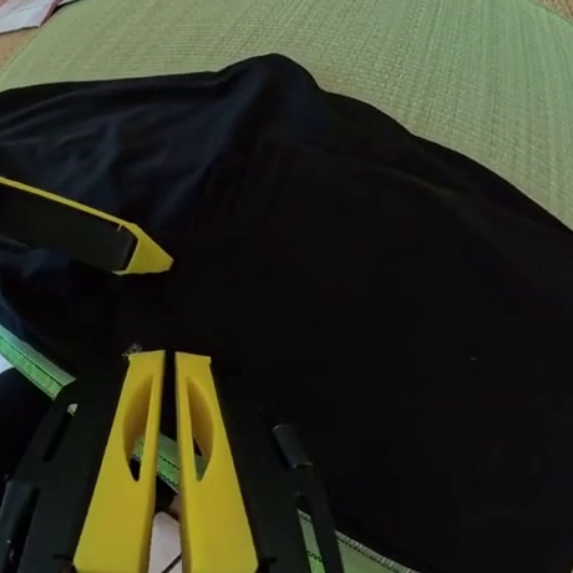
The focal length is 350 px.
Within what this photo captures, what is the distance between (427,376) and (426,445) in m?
0.039

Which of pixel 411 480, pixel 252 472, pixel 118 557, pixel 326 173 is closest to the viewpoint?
pixel 118 557

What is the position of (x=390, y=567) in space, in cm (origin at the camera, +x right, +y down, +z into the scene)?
(7.8, 15.9, 17.0)

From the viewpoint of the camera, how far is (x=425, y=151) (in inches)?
10.98

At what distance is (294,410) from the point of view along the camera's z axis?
0.194 metres

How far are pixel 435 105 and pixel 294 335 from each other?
10.95 inches

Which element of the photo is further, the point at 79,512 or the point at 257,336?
the point at 257,336

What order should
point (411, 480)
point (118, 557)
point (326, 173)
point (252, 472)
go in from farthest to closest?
1. point (326, 173)
2. point (411, 480)
3. point (252, 472)
4. point (118, 557)

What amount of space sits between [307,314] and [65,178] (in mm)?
246

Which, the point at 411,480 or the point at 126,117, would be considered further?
the point at 126,117

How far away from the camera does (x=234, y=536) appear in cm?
5.8

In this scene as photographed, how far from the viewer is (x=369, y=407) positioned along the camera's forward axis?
0.641ft

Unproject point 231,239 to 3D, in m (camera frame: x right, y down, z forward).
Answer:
(-0.036, -0.032, 0.240)

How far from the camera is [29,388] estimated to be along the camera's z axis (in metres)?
0.228

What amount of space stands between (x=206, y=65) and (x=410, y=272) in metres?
0.327

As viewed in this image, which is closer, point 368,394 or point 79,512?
point 79,512

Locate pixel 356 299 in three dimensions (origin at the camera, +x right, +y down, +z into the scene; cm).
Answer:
(4.3, 0.7, 22.0)

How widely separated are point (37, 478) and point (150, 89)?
0.392 m

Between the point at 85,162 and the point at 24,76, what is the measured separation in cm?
38.8

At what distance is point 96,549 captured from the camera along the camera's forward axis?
45 mm

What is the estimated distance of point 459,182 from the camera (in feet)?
0.863

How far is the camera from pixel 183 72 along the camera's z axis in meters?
0.374

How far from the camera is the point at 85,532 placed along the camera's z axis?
0.047m
